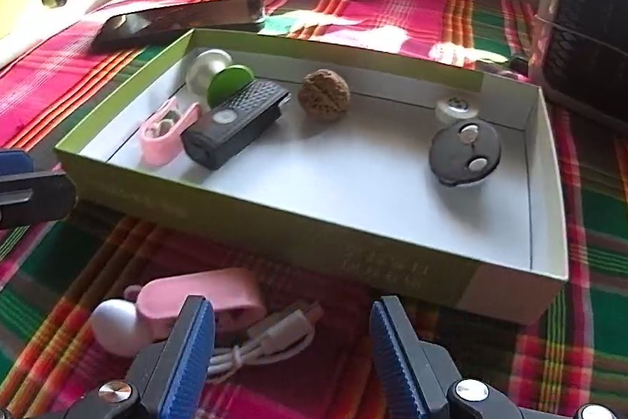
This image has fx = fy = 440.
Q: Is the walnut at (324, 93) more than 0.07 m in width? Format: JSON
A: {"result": false}
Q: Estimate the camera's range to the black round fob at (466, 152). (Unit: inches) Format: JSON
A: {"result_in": 8.6}
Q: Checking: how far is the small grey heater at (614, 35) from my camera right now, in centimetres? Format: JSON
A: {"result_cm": 21.5}
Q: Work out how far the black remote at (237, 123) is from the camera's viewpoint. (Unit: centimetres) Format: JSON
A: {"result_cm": 23.0}
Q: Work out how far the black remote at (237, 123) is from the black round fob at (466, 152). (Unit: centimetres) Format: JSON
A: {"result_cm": 12.3}
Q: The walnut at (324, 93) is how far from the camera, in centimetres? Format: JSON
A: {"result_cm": 24.8}
